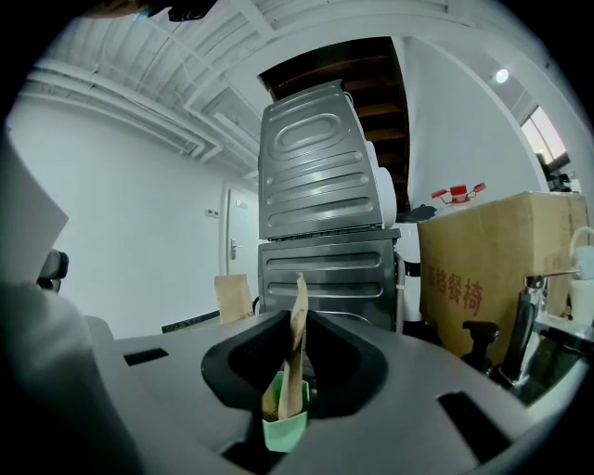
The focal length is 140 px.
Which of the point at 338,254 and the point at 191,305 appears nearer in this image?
the point at 338,254

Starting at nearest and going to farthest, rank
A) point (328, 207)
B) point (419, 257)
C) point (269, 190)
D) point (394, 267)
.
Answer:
1. point (394, 267)
2. point (328, 207)
3. point (269, 190)
4. point (419, 257)

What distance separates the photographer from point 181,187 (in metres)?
1.418

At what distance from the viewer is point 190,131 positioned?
1166 millimetres

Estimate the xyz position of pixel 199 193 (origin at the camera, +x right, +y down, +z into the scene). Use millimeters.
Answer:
(-1335, -652, 1642)

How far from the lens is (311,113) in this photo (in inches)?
20.37

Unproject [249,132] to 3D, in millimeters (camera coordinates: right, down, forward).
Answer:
(-666, -1531, 1626)

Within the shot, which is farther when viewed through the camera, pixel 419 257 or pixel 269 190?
pixel 419 257

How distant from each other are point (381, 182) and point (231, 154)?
7.545 feet

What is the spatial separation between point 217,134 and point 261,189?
1637 millimetres

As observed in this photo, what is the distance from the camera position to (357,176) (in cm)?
43.0

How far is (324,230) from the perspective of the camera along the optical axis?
0.464 m

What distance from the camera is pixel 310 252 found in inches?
18.85

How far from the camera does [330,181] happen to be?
46.6cm

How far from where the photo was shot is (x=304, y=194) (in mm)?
503

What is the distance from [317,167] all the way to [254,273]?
232.5cm

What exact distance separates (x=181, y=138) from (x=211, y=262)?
5.583 feet
